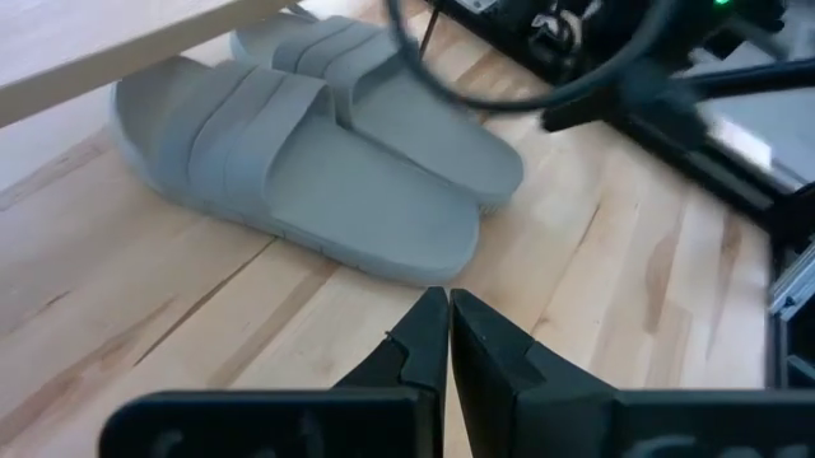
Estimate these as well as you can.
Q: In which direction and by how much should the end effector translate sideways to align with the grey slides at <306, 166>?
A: Left: 8.3 centimeters
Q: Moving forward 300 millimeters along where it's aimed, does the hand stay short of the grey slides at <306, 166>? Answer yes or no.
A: No
